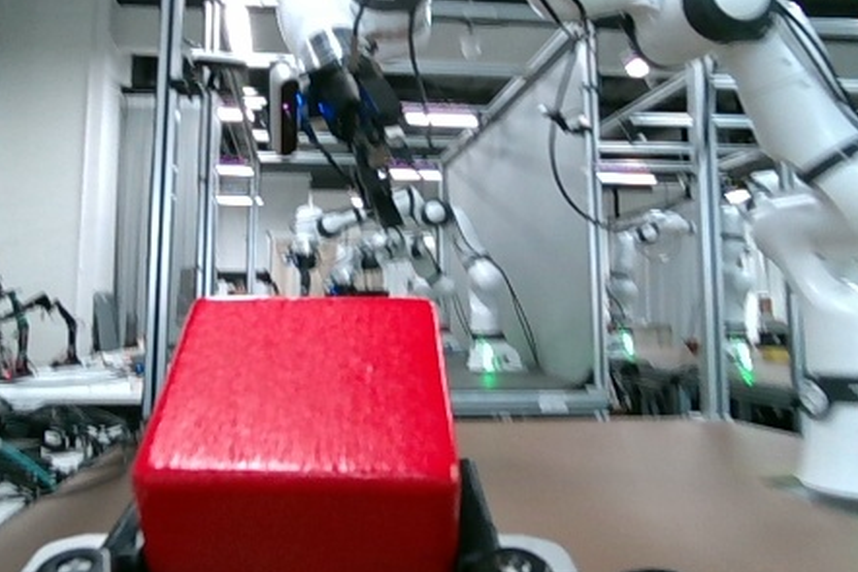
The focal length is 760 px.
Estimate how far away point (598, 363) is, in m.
2.343
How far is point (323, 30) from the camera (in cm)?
91.3
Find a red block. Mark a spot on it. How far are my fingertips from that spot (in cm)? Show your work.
Where the fingertips would meet: pixel (312, 498), depth ≈ 16.4 cm
Red block: pixel (296, 472), depth ≈ 11.4 cm
Ahead = object depth − fingertip depth = 11.4 − 16.4 = -5.0 cm
Right of the fingertips ≈ 0.1 cm
Down from the fingertips ≈ -2.3 cm
Total distance = √(ahead² + right² + down²) = √((-5.0)² + 0.1² + (-2.3)²) = 5.5 cm
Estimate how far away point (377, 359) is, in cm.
13.4
